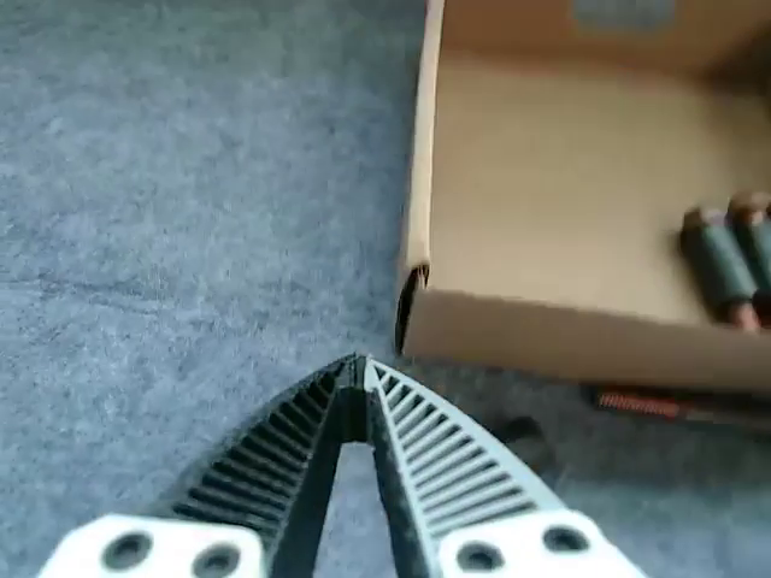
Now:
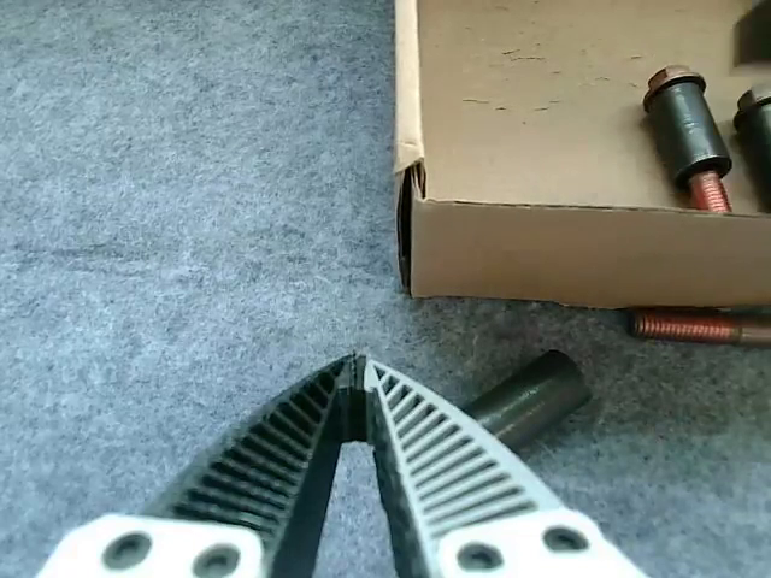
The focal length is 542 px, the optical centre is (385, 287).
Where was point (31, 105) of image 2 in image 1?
[65, 142]
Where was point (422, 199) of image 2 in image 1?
[424, 287]
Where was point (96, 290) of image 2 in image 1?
[114, 325]
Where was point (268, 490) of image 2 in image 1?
on the gripper
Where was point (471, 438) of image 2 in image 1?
on the gripper
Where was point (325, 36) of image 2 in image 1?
[343, 112]
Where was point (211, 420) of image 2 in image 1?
hidden
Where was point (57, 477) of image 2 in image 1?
[65, 498]
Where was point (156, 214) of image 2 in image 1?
[174, 259]
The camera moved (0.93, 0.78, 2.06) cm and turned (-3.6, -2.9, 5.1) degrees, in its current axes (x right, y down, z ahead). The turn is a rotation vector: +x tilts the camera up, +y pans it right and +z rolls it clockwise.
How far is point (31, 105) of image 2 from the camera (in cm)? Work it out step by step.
In image 1: (65, 142)
Lens distortion: small
With the camera's turn undone = (65, 142) rotated by (3.6, 2.9, -5.1) degrees = (83, 137)
Parallax in x = 83 − 31 = 52 px
Pixels from centre = 83 − 385 = -302 px
Depth = (focal length × move right − pixels from centre × move ahead) / parallax = (542 × 0.93 − (-302) × 2.06) / 52 = (504.06 − (-622.12)) / 52 = 1126.18 / 52 = 21.7 cm
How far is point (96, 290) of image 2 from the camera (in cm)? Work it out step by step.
In image 1: (114, 325)
Lens distortion: small
With the camera's turn undone = (114, 325) rotated by (3.6, 2.9, -5.1) degrees = (151, 313)
Parallax in x = 151 − 96 = 55 px
Pixels from centre = 151 − 385 = -234 px
Depth = (focal length × move right − pixels from centre × move ahead) / parallax = (542 × 0.93 − (-234) × 2.06) / 55 = (504.06 − (-482.04)) / 55 = 986.1 / 55 = 17.9 cm
